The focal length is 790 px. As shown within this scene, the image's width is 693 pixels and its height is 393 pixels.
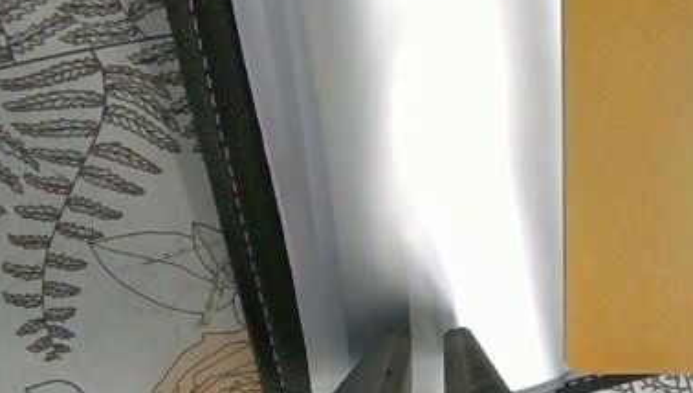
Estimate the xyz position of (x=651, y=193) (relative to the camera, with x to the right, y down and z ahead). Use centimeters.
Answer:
(5.7, -0.1, 14.1)

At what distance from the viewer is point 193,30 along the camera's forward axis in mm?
131

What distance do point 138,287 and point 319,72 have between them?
0.049 m

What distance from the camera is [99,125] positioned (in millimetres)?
137

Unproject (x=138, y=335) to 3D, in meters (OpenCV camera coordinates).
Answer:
(-0.037, 0.025, 0.145)

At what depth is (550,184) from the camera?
0.146 meters

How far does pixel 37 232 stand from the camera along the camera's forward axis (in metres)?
0.139

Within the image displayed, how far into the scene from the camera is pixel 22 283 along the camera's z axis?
0.140m

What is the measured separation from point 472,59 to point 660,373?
0.268 feet

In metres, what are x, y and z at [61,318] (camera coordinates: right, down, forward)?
(-0.049, 0.021, 0.142)

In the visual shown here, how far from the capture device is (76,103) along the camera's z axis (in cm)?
13.6

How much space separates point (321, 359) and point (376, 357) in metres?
0.025

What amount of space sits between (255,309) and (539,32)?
7.1 cm

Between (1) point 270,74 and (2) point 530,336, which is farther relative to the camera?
(2) point 530,336

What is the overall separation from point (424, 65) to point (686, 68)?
46 millimetres

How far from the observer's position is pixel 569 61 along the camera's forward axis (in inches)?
5.42

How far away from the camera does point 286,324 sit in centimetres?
14.4

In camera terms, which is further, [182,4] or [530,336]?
[530,336]

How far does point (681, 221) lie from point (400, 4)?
6.5 centimetres

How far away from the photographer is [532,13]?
0.138m
